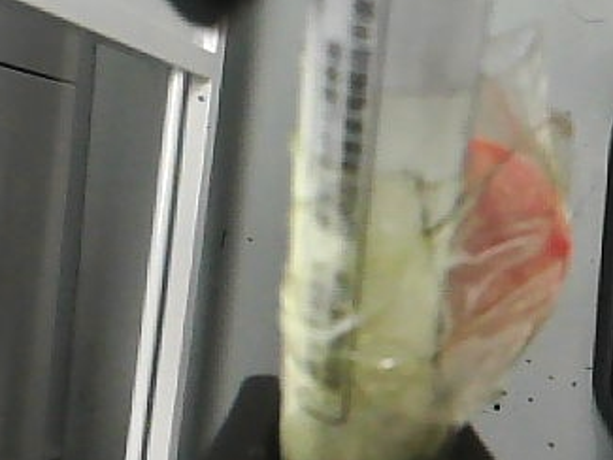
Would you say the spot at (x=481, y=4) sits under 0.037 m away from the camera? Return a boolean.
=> false
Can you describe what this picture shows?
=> A blurry close-up shows a pale yellowish-green item in clear plastic with a red patch and a strip of dark print, held above a grey surface with a white frame at the left.
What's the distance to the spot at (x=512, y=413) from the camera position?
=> 0.985 m
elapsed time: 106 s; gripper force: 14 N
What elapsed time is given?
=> 106 s
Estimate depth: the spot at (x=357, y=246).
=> 0.078 m
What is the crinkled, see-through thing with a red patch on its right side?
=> It looks like a clear plastic wrapper or bag with something pale and red in it.
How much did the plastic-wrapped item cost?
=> The photo doesn't show its price, so I can't tell.
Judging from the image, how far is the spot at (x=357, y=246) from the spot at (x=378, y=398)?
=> 0.015 m
